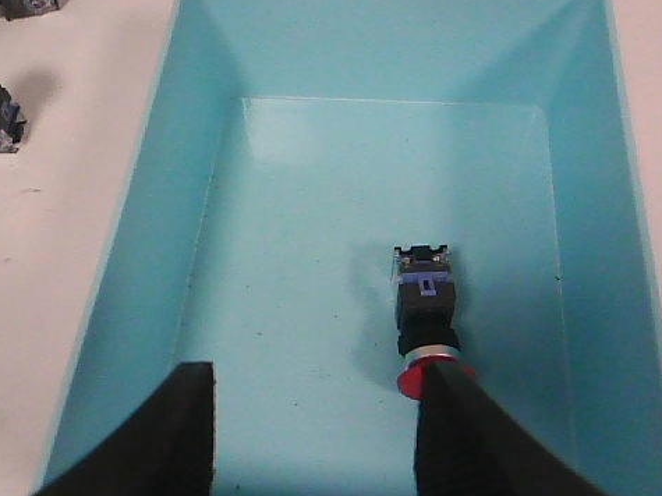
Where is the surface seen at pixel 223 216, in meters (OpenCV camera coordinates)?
(-0.067, -0.020, 0.425)

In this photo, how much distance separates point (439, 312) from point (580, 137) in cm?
12.8

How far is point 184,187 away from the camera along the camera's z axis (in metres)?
0.395

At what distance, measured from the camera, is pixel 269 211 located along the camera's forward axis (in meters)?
0.426

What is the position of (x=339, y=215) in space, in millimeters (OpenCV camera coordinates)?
(5, -20, 423)

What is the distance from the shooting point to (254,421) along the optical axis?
36.1 cm

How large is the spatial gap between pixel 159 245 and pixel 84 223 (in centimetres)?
10.3

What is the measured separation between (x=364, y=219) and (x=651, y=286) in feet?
0.585

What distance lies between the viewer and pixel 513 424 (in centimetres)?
9.3

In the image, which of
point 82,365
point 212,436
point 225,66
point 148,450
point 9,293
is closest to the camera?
point 148,450

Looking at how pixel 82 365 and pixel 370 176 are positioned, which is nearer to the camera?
pixel 82 365

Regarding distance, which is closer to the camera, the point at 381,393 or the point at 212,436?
the point at 212,436

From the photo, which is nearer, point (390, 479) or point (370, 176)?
point (390, 479)

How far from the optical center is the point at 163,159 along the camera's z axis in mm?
362

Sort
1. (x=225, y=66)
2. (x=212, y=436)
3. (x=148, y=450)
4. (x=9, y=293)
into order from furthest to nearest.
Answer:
(x=225, y=66) → (x=9, y=293) → (x=212, y=436) → (x=148, y=450)

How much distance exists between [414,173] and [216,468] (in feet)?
0.700

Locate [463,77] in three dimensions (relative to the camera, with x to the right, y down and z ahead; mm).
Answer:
(85, -109, 443)

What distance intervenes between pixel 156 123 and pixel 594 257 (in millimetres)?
231

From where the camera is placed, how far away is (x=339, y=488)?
1.128 feet

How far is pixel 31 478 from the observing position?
0.358m

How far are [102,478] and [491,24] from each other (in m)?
0.384

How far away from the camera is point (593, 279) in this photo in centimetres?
34.8

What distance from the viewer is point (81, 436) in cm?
28.2
